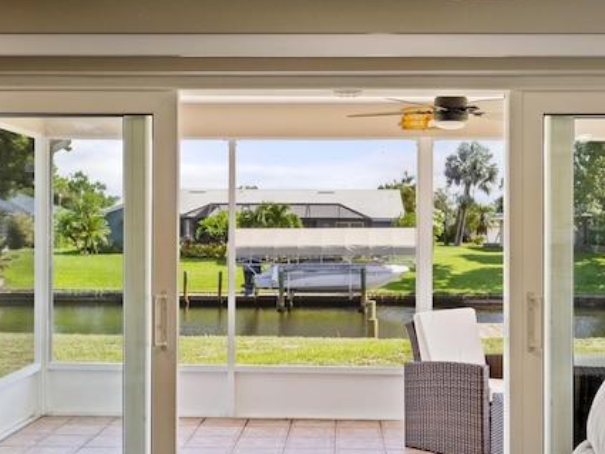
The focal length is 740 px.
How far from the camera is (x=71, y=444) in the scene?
11.3 feet

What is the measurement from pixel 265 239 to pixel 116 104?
3.06 metres

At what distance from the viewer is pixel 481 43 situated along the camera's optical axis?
3.23 m

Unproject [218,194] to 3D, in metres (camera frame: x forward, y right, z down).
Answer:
(6.32, -0.71, -0.28)

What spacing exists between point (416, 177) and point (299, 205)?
1011mm

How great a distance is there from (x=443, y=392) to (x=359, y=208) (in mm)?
1892

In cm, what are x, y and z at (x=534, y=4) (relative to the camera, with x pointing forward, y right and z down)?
(322, 101, -97)

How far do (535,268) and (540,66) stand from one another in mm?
902

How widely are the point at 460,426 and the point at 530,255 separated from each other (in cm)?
198

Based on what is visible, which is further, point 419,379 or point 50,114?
point 419,379

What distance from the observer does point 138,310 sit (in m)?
3.43

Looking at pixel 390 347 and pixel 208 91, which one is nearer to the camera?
pixel 208 91

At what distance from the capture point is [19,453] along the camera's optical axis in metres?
3.48

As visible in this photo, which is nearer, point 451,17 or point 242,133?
point 451,17

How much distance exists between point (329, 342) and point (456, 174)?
69.5 inches

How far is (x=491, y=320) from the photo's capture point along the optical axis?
20.5 feet

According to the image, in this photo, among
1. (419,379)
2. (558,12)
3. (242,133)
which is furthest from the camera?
(242,133)

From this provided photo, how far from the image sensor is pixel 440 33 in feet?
10.7

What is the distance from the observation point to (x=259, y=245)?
635cm

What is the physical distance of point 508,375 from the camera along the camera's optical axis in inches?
131

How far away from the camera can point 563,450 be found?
3310 mm

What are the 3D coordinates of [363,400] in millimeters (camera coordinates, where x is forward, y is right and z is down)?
(6024, 499, 1414)

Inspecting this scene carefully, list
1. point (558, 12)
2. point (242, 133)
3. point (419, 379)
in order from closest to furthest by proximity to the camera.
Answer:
point (558, 12)
point (419, 379)
point (242, 133)
